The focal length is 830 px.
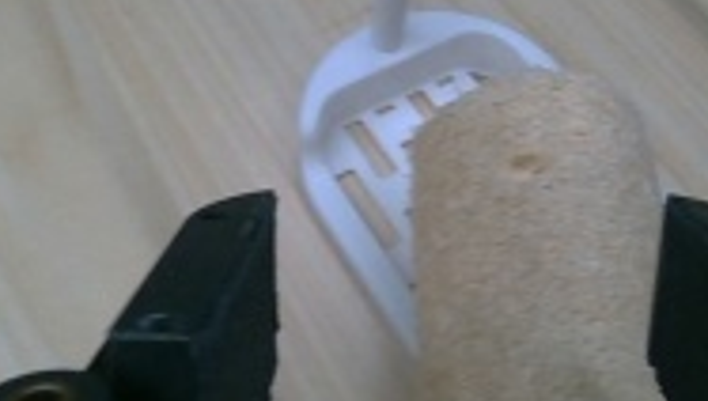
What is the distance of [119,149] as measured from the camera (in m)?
0.199

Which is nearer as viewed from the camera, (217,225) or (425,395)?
(217,225)

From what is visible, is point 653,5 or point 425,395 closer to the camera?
point 425,395

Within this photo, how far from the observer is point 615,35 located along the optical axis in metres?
0.225

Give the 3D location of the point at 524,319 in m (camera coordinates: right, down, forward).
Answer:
(0.028, 0.020, 0.136)

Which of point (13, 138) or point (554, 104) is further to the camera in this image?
point (13, 138)

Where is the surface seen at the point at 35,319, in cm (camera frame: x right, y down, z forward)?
(-6.7, 2.5, 17.7)

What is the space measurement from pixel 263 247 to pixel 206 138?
0.115 metres

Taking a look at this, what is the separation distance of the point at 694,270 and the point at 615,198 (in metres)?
0.056

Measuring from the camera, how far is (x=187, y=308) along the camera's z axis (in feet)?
0.244

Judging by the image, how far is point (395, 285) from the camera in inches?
7.21

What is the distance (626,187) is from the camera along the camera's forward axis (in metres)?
0.145

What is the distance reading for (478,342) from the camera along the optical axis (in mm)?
139

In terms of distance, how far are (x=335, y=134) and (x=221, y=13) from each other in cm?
5.0

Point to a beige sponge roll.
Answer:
(531, 251)

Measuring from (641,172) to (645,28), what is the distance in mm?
93

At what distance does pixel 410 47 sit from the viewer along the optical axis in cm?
19.8

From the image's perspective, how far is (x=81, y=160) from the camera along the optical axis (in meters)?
0.196

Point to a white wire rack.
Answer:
[380, 100]
